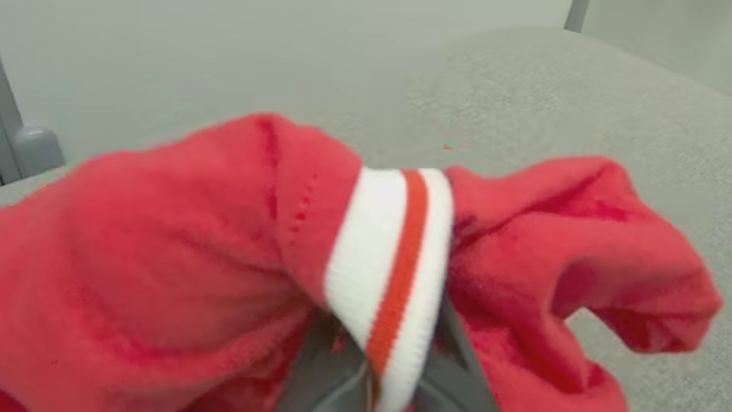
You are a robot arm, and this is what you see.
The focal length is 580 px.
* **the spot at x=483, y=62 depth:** 53 cm
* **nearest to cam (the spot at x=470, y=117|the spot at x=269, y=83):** The spot at x=470, y=117
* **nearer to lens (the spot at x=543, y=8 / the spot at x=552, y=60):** The spot at x=552, y=60
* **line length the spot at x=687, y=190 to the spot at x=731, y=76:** 161 cm
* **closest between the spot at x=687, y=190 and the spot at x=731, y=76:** The spot at x=687, y=190
